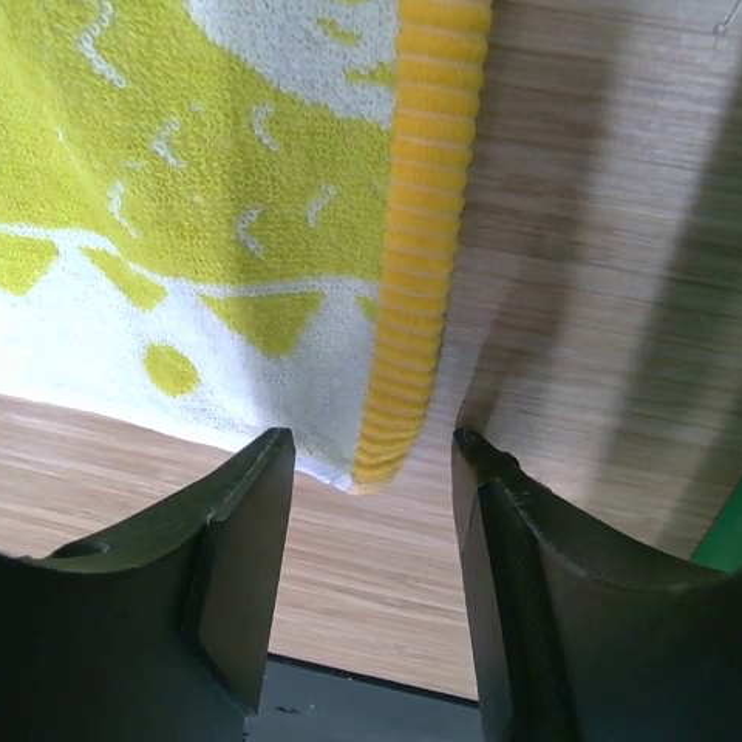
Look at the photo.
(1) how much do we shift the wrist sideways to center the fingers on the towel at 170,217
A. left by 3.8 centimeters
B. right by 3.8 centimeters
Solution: A. left by 3.8 centimeters
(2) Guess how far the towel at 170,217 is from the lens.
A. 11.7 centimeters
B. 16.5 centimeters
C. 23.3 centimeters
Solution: A. 11.7 centimeters
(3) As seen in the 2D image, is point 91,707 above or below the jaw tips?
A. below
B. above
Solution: A. below
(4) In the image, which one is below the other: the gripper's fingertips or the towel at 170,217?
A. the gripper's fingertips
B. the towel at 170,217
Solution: A. the gripper's fingertips
